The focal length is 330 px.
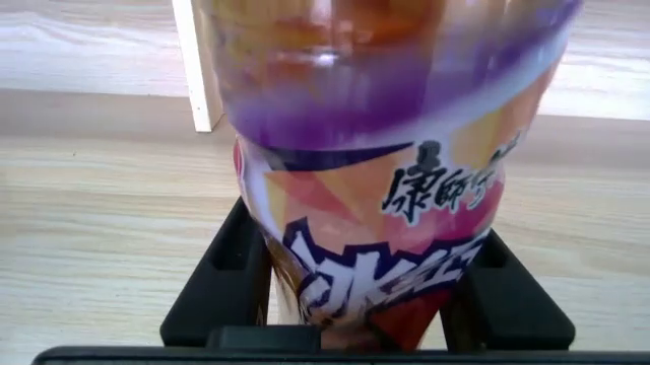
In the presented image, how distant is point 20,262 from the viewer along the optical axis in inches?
8.74

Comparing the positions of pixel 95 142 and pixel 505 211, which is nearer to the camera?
pixel 505 211

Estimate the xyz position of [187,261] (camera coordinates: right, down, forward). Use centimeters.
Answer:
(-9.3, 5.3, 22.8)

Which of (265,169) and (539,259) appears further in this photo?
(539,259)

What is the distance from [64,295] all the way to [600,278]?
35.3cm

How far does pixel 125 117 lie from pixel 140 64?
0.285 ft

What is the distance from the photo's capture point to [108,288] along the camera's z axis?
0.682 feet

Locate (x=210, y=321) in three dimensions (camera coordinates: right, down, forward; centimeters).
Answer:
(-2.3, 2.8, 6.8)

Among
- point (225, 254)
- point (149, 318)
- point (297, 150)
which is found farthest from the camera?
point (149, 318)

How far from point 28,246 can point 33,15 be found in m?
0.358

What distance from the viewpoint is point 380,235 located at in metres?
0.067

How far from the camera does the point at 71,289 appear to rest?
206 mm

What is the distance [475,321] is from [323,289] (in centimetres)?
3.4

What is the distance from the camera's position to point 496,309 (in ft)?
0.230

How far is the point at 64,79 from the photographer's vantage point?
472mm

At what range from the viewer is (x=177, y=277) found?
0.709 feet

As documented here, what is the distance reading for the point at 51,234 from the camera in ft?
0.799

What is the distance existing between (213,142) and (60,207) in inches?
5.85

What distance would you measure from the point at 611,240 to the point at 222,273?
311 mm

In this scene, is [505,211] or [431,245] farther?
[505,211]

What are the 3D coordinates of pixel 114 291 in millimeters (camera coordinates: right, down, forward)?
(-129, 67, 206)

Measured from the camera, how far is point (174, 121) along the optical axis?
1.342ft

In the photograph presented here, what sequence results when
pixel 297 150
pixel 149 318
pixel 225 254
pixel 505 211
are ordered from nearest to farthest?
pixel 297 150
pixel 225 254
pixel 149 318
pixel 505 211
